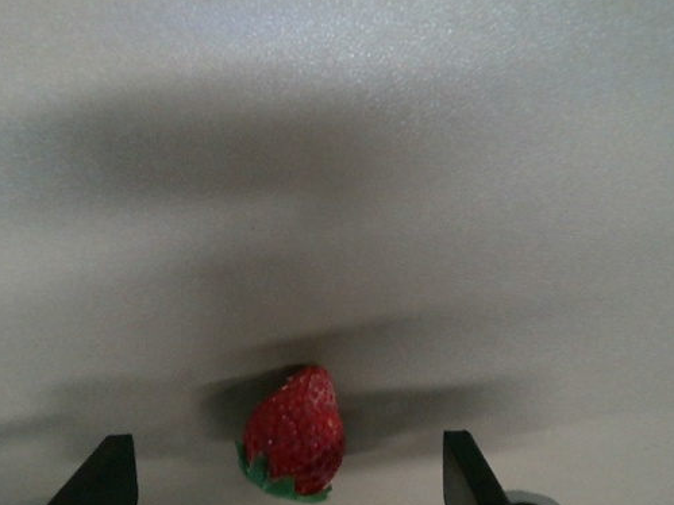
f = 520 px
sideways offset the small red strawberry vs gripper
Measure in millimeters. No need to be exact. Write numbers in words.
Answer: right one millimetre
